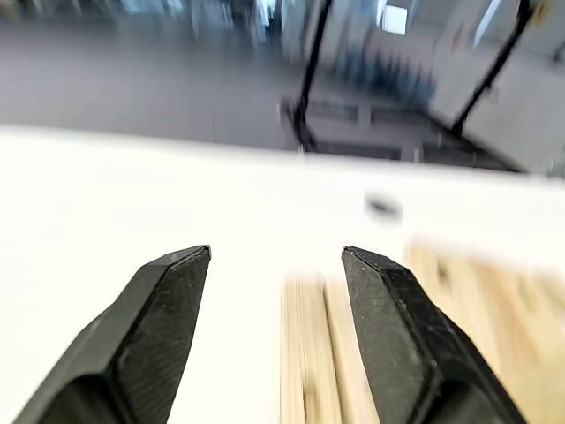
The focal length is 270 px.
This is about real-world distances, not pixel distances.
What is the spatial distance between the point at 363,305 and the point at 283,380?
16.2cm

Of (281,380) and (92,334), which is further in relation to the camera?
(281,380)

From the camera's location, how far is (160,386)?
66 mm

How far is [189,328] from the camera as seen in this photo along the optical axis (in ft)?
0.286

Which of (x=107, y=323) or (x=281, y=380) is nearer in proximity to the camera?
(x=107, y=323)

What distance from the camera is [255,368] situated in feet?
0.706

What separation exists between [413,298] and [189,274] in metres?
0.062

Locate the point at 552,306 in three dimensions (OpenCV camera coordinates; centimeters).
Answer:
(30.8, 8.6, 30.2)

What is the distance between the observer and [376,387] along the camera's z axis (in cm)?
7.5

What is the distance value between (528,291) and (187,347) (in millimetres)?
397

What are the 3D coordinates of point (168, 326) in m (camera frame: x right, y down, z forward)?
(-0.029, 0.024, 0.068)

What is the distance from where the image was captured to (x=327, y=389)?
0.694 ft

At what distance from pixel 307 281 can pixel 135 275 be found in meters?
0.242

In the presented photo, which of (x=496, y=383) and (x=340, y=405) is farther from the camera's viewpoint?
(x=340, y=405)

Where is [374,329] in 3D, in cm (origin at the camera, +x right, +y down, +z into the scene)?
(2.5, 2.7, 7.4)

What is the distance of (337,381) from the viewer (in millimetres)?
217

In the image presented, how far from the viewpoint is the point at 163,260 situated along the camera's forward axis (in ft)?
0.250

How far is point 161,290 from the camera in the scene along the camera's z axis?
2.58 inches

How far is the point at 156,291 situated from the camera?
64 mm

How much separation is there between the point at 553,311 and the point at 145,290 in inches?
16.28
